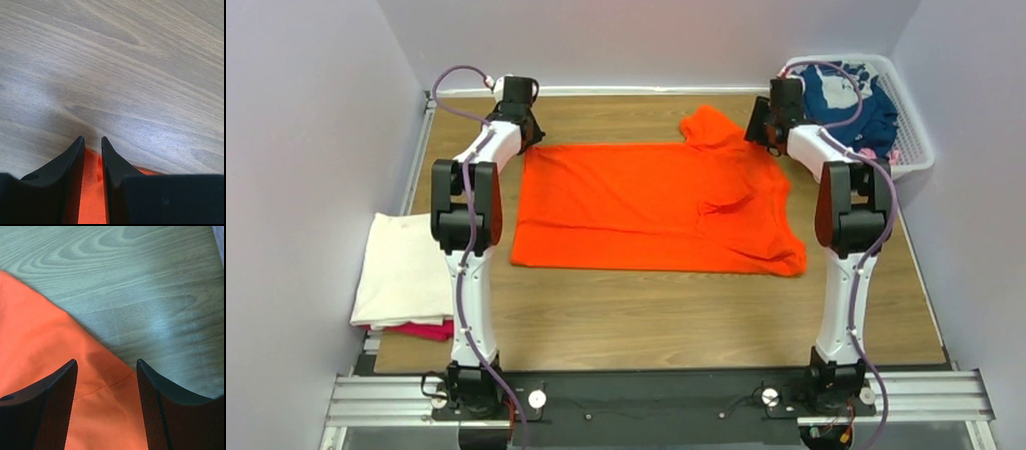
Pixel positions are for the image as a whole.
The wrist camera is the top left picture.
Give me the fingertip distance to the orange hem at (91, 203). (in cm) About 6.2 cm straight-line.
